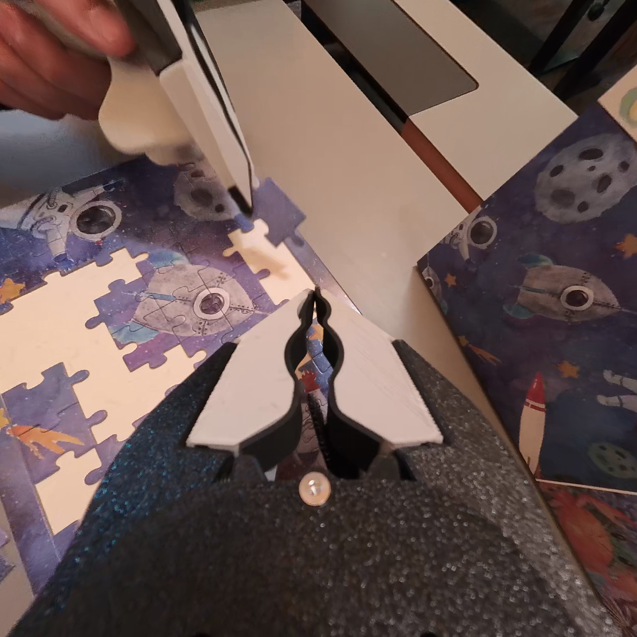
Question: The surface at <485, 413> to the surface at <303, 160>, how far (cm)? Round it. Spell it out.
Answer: twenty-three centimetres

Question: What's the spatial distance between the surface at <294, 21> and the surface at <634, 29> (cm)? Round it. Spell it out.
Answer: two hundred ten centimetres

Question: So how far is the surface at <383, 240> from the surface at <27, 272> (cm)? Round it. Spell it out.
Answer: twenty-four centimetres

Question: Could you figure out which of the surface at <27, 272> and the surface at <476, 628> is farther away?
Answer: the surface at <27, 272>

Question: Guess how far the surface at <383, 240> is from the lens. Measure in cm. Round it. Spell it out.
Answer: twenty centimetres

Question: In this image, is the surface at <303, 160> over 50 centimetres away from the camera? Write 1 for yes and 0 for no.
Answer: 0

